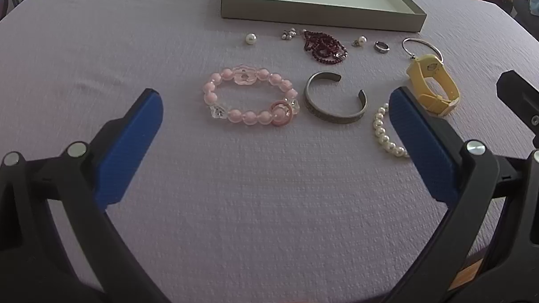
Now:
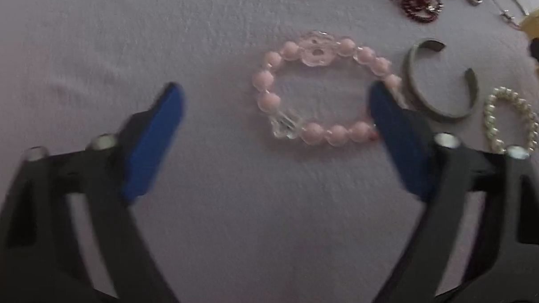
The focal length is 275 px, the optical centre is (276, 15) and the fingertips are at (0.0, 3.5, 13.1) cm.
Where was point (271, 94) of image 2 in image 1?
[212, 93]
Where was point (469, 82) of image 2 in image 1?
[361, 99]
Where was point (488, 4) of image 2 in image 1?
[397, 51]
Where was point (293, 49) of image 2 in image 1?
[229, 73]
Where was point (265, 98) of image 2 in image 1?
[208, 96]
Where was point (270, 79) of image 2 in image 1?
[212, 87]
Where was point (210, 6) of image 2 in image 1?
[182, 51]
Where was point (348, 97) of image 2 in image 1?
[261, 102]
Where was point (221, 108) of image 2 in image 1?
[182, 102]
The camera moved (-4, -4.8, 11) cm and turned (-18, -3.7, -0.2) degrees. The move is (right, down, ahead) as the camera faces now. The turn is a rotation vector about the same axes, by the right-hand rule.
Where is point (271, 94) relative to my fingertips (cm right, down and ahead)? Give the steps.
Same point in image 1: (212, 93)
Lens distortion: small
Without the rotation = (212, 93) rotated by (18, 3.7, 0.2) degrees = (232, 4)
Parallax in y = 4 − 94 = -90 px
Pixels from centre = 4 − 15 = -11 px
Depth = (focal length × move down − pixels from centre × move ahead) / parallax = (275 × (-4.8) − (-11) × 11) / (-90) = (-1320 − (-121)) / (-90) = -1199 / (-90) = 13.3 cm
Right of the camera ≈ -0.3 cm
Down from the camera ≈ 4.0 cm
Offset = (right, down, depth) − fingertips = (-0.3, 4.0, 13.3) − (0.0, 3.5, 13.1) = (-0.3, 0.5, 0.2) cm
Would closing now pinch that exact spot? yes
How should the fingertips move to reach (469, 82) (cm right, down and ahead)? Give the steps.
Same point in image 1: (361, 99)
Lens distortion: too large to triangulate
Depth ≈ 16.6 cm
Right of the camera ≈ 14.6 cm
Down from the camera ≈ 5.1 cm
Offset = (right, down, depth) − fingertips = (14.6, 5.1, 16.6) − (0.0, 3.5, 13.1) = (14.6, 1.6, 3.5) cm
Would closing now pinch that exact spot? no
